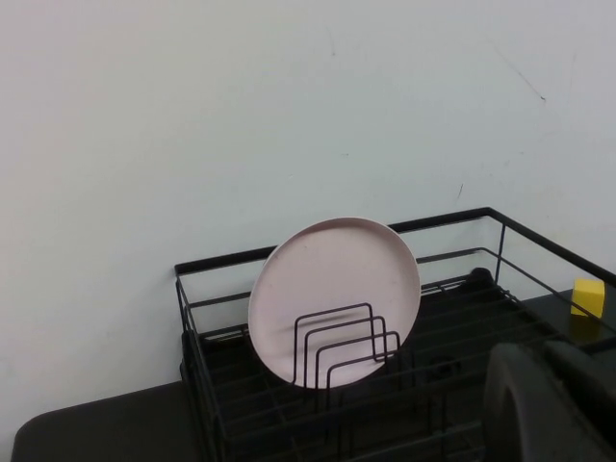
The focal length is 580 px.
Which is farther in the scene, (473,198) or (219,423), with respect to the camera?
(473,198)

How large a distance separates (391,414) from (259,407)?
0.141 metres

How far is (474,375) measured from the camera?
0.524m

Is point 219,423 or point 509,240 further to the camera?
point 509,240

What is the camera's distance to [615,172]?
2.699 feet

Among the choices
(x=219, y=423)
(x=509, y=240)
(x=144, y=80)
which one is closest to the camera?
(x=219, y=423)

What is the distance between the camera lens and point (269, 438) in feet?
1.416

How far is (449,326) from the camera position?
0.764 m

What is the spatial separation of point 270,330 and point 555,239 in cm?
45.7

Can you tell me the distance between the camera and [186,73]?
0.604 metres

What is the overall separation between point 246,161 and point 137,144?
120mm

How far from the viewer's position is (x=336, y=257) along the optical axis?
0.642 meters

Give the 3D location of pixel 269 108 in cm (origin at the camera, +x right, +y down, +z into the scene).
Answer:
(-3.9, -14.5, 64.6)

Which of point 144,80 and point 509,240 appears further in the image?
point 509,240

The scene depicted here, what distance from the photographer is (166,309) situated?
2.303ft

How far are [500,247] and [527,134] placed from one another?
0.160 meters

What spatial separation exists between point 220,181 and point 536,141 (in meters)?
0.419

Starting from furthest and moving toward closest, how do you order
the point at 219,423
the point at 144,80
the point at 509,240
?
the point at 509,240 → the point at 144,80 → the point at 219,423

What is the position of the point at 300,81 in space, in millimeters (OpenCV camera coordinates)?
(-4, -175, 647)

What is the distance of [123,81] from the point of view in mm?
588

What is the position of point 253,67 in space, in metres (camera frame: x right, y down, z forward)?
(-0.054, -0.183, 0.624)

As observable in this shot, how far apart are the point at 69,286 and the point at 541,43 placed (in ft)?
2.054

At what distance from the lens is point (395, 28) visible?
0.656 metres
